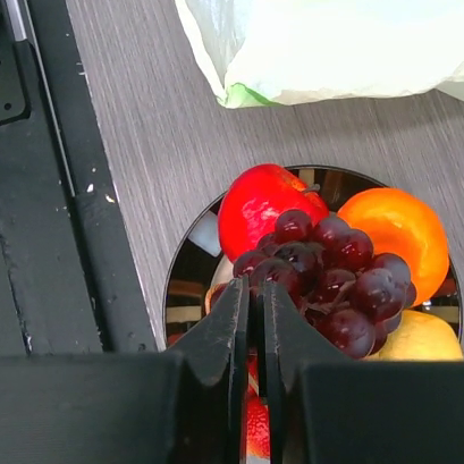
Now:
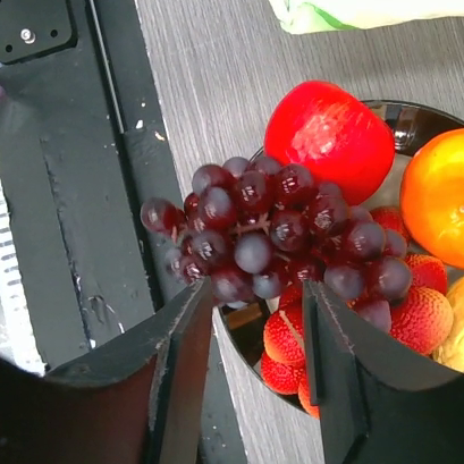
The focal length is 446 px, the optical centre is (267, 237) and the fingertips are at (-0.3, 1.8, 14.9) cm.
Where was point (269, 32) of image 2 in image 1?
[209, 106]
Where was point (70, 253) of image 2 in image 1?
[21, 313]
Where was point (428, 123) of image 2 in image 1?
[350, 183]
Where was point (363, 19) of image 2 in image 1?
[286, 98]
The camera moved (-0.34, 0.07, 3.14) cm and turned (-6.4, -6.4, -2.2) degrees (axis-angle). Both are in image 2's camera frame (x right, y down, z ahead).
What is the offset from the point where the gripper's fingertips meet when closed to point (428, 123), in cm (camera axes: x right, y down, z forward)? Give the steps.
Same point in image 1: (350, 183)
Lens distortion: small
With the camera's turn undone = (350, 183) rotated by (6.4, 6.4, 2.2) degrees = (408, 134)
Disparity in x = 408 - 428 = -20 px
Pixels from centre = 408 - 267 = 141 px
Depth = (focal length * move right - pixels from centre * move ahead) / disparity = (446 * (-0.34) - 141 * 3.14) / (-20) = (-151.64 - 442.74) / (-20) = -594.38 / (-20) = 29.7 cm
Right of the camera = (x - centre x) * depth / focal length = (428 - 267) * 29.7 / 446 = 10.7 cm
Down from the camera = (y - centre y) * depth / focal length = (123 - 237) * 29.7 / 446 = -7.6 cm
Offset = (right, down, depth) - fingertips = (10.7, -7.6, 29.7) - (-0.3, 1.8, 14.9) = (11.0, -9.4, 14.8) cm
Between the fingers? no
